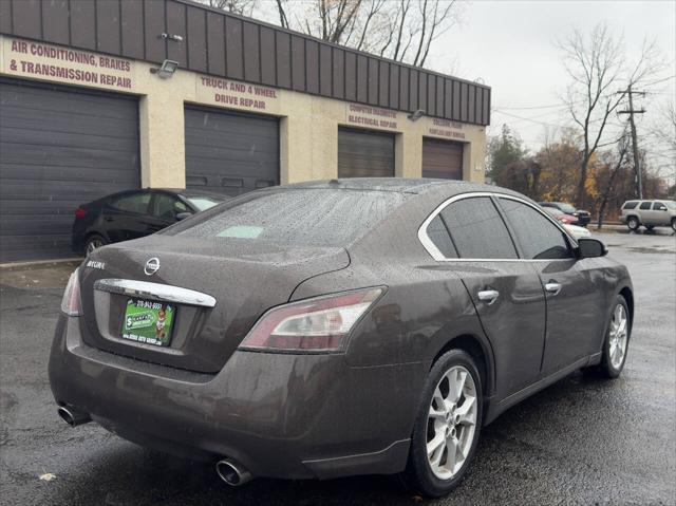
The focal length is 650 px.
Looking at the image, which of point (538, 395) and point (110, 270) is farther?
point (538, 395)

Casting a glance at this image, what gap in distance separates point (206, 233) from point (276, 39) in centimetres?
1415

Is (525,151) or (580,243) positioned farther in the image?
(525,151)

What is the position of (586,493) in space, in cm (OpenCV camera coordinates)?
(118, 114, 307)

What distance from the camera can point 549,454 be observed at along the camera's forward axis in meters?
3.55

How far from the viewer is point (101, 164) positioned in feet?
44.3

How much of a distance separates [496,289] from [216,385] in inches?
62.4

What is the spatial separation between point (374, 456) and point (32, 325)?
17.6 ft

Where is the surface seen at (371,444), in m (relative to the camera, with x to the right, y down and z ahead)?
(0.13, 0.77, 2.60)

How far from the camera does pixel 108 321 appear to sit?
2.91 meters

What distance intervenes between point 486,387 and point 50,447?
2.37m

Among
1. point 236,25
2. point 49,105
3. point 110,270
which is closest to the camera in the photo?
point 110,270

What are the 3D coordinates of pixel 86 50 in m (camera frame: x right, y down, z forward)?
(-4.98, -4.01, 12.77)

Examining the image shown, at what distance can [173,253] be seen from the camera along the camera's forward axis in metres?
2.87

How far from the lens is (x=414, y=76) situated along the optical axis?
20.9 m

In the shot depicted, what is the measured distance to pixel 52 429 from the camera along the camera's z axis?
3805 millimetres

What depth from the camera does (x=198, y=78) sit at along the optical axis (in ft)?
48.7

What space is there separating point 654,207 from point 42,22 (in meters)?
31.8

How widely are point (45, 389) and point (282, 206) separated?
2396 millimetres

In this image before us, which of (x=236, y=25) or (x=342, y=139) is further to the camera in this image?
(x=342, y=139)

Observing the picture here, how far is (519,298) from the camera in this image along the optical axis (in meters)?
3.53

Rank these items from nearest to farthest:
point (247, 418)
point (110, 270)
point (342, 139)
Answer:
point (247, 418) → point (110, 270) → point (342, 139)

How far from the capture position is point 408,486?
2896 mm
